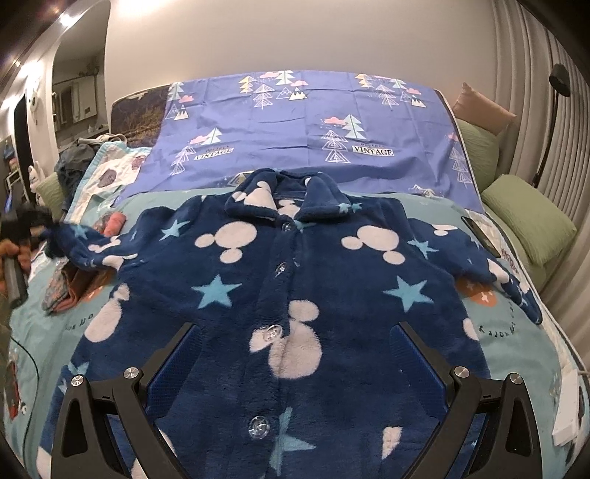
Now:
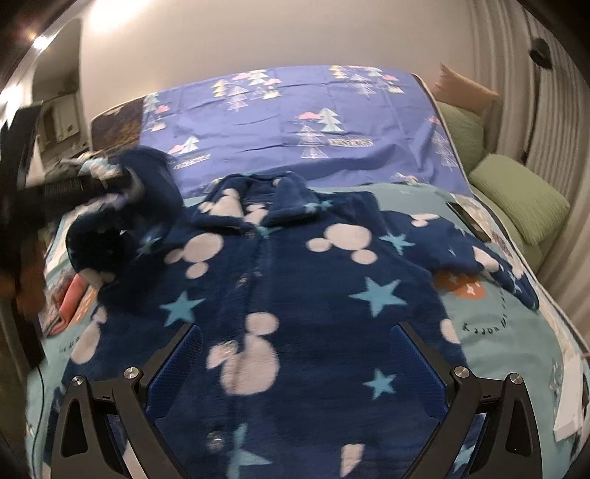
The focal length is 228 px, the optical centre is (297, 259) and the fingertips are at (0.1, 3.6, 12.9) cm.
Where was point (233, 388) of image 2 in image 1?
[279, 372]
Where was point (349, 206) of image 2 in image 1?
[378, 210]
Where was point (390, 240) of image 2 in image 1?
[416, 244]
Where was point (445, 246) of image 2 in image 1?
[464, 256]
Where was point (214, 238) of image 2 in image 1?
[248, 227]
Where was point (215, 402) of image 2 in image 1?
[261, 386]
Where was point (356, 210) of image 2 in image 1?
[385, 214]
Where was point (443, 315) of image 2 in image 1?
[465, 315]
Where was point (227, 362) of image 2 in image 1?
[273, 345]
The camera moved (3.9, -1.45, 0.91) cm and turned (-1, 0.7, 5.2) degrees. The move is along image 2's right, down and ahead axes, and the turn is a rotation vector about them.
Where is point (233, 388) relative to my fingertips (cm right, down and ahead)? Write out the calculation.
In image 1: (279, 372)
Lens distortion: too large to triangulate
Depth by eye: about 14.4 cm
Right of the camera: about -4.7 cm
Down from the camera: about 9.6 cm
From the fingertips = (right, down, depth) - fingertips = (-4.7, 9.6, 14.4) - (0.1, 3.6, 12.9) = (-4.8, 6.0, 1.5) cm
Between the fingers? no
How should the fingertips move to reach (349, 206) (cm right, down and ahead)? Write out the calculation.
In image 1: (378, 210)
Lens distortion: too large to triangulate
Depth by eye: about 33.4 cm
Right of the camera: about 7.9 cm
Down from the camera: about -8.1 cm
From the fingertips = (right, down, depth) - fingertips = (7.9, -8.1, 33.4) - (0.1, 3.6, 12.9) = (7.8, -11.7, 20.5) cm
Between the fingers? no
